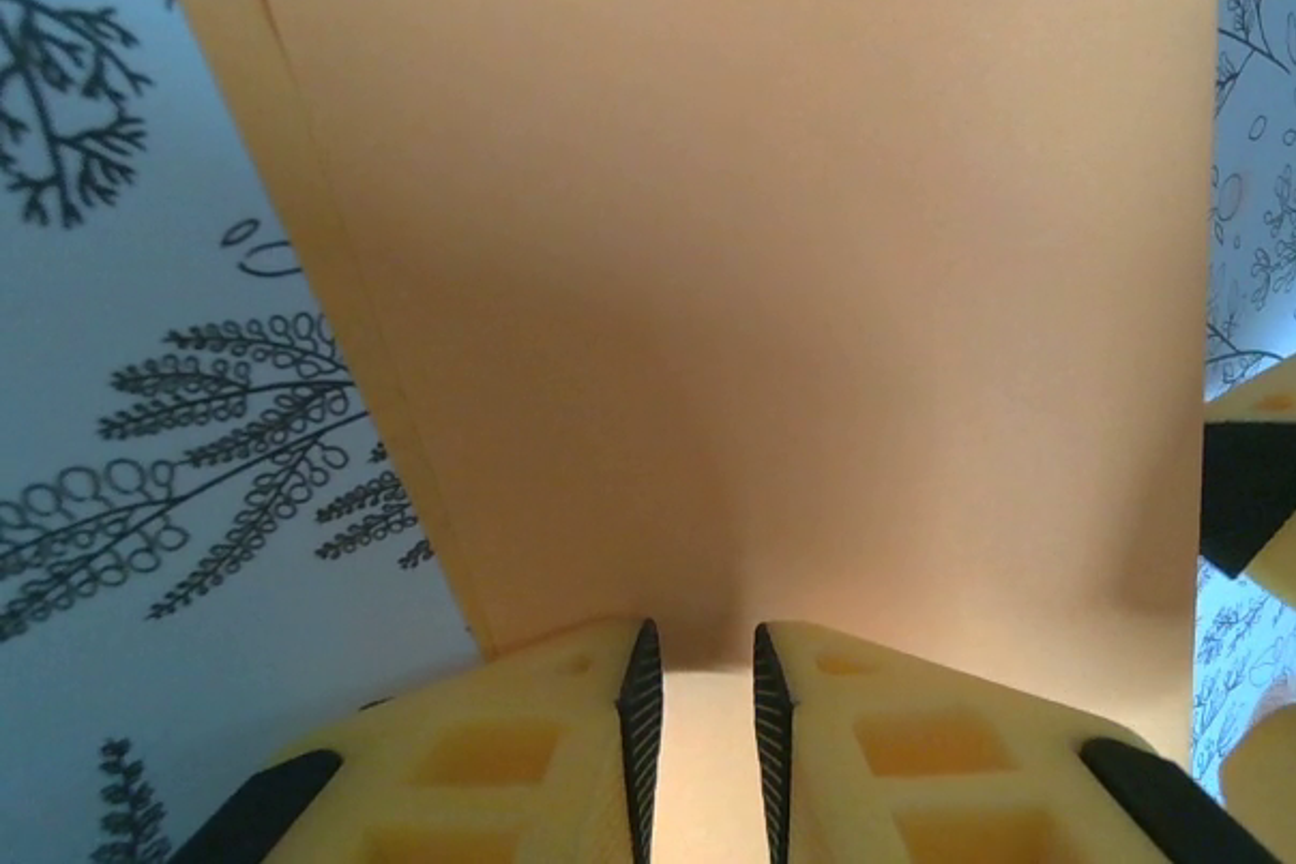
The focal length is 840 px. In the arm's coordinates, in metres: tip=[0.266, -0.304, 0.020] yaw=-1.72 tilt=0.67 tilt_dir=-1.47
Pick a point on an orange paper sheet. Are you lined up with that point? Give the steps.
Orange paper sheet: at (760, 168)
Spot straight below the gripper: (690, 641)
Gap right in the image ≈ 0.009 m
Gap up in the image ≈ 0.053 m
Image right, in the arm's axes = (cos(yaw), sin(yaw)) = (cos(-1.72), sin(-1.72)) = (-0.149, -0.989)
Image up, in the arm's axes = (-sin(yaw), cos(yaw)) = (0.989, -0.149)
Move = gap right * image right + gap up * image up = 0.009 * (-0.149, -0.989) + 0.053 * (0.989, -0.149) = (0.051, -0.017) m
New position = tip + move = (0.266, -0.304) + (0.051, -0.017) = (0.317, -0.321) m
Length of the move = sqrt(0.051^2 + (-0.017)^2) = 0.054 m
Lined up (within 0.02 m)? 0.054 >= 0.02, so no
